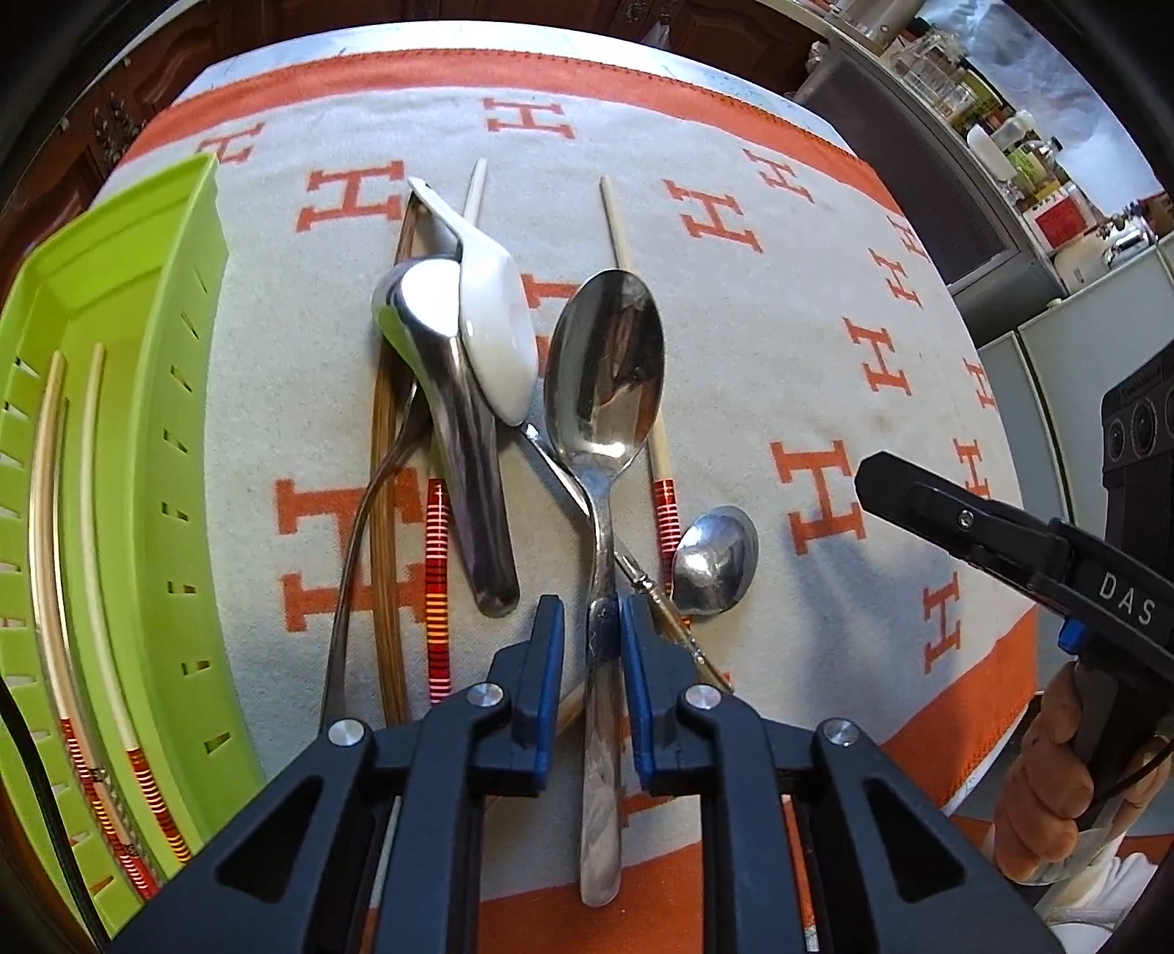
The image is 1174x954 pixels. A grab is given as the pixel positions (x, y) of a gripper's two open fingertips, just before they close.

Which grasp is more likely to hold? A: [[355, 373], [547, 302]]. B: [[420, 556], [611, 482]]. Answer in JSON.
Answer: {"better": "A", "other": "slips"}

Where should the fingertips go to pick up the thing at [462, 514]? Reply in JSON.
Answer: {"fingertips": [[353, 368], [548, 308]]}

